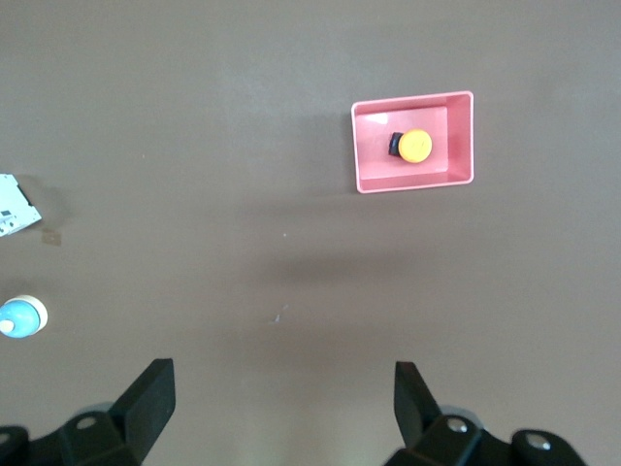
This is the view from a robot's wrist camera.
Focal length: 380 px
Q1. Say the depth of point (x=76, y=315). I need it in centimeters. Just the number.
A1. 59.5

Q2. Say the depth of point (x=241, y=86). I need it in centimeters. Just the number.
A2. 50.8

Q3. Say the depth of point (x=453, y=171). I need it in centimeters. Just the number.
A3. 50.9

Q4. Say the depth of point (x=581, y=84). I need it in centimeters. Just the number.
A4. 49.8

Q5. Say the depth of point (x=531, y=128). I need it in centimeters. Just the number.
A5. 51.3

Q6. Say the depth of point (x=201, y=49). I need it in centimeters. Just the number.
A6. 49.8

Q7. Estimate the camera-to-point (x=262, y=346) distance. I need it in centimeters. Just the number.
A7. 60.1

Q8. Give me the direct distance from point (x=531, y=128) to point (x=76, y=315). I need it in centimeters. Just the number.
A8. 73.7

